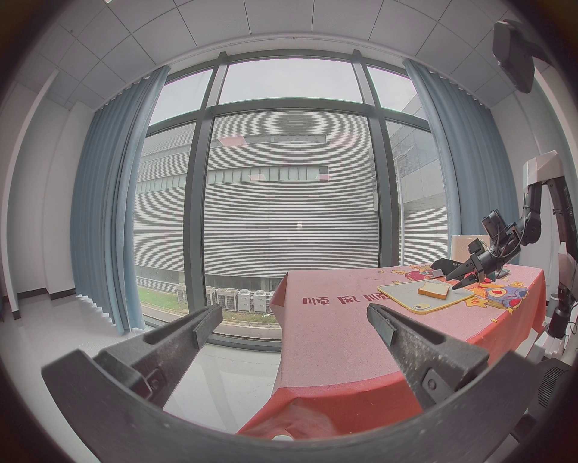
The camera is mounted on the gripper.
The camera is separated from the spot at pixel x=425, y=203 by 110 centimeters.
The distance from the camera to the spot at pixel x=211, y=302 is 114 centimeters.
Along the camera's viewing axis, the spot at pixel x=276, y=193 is 116 centimeters out.
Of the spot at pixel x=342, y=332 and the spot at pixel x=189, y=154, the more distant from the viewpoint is the spot at pixel x=189, y=154.
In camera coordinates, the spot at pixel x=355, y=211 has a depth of 116 centimeters.
